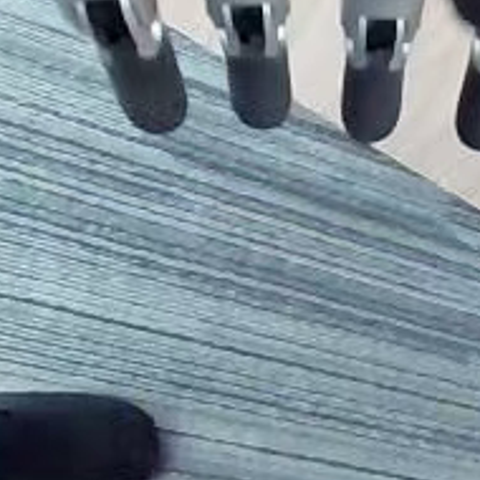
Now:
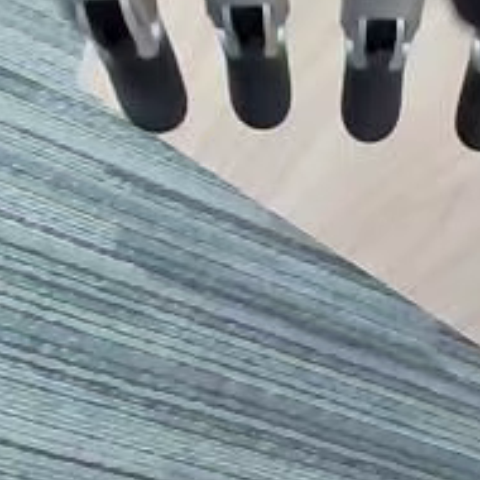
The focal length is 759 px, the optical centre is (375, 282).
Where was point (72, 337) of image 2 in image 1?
[111, 217]
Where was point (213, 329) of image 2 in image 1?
[237, 207]
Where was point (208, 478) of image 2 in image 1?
[240, 338]
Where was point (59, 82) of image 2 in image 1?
out of view
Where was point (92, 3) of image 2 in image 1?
on the gripper
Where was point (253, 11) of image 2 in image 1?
on the gripper
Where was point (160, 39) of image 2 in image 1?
on the gripper
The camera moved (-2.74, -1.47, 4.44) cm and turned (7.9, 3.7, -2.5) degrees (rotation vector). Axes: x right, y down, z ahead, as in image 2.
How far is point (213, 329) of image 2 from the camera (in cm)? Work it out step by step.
In image 1: (237, 207)
Lens distortion: small
With the camera's turn undone = (237, 207) rotated by (-7.9, -3.7, 2.5) degrees = (188, 305)
Disparity in x = 188 - 213 = -25 px
Pixels from centre = 188 - 375 = -187 px
Depth = (focal length · move right - pixels from centre · move ahead) / disparity = (759 · (-2.74) - (-187) · 4.44) / (-25) = (-2079.66 - (-830.28)) / (-25) = -1249.38 / (-25) = 50.0 cm
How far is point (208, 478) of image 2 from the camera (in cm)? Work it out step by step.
In image 1: (240, 338)
Lens distortion: small
With the camera's turn undone = (240, 338) rotated by (-7.9, -3.7, 2.5) degrees = (181, 439)
Disparity in y = 439 - 478 = -39 px
Pixels from centre = 439 - 282 = 157 px
Depth = (focal length · move down - pixels from centre · move ahead) / disparity = (759 · (-1.47) - 157 · 4.44) / (-39) = (-1115.73 - 697.08) / (-39) = -1812.81 / (-39) = 46.5 cm
